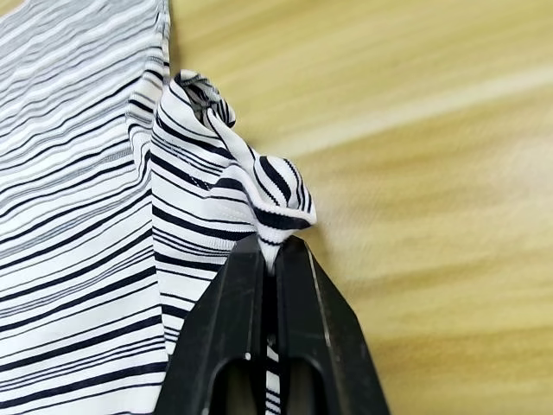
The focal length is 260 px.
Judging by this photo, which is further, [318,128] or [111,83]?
[111,83]

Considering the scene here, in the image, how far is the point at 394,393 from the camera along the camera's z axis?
0.287 feet

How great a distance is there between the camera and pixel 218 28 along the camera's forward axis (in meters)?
0.163

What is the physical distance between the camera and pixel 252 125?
0.132 m

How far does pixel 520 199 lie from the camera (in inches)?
3.64

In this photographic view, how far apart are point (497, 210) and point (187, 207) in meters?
0.119

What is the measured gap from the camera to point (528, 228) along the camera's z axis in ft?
0.293

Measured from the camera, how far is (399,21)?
0.127 metres

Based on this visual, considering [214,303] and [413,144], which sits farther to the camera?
[413,144]

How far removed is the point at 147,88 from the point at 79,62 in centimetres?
9.6

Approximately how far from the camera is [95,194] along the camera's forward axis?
0.491 ft

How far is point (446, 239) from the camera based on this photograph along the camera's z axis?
96 millimetres

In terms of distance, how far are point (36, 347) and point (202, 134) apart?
0.137 meters

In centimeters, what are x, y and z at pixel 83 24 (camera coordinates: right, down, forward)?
(-15.3, -15.8, 20.6)

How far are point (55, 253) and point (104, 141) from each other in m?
0.071

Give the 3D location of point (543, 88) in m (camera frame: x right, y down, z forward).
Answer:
(0.105, -0.052, 0.100)

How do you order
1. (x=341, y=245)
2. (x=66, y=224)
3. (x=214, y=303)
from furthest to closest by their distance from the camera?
(x=66, y=224), (x=341, y=245), (x=214, y=303)

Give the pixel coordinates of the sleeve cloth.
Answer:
(258, 194)
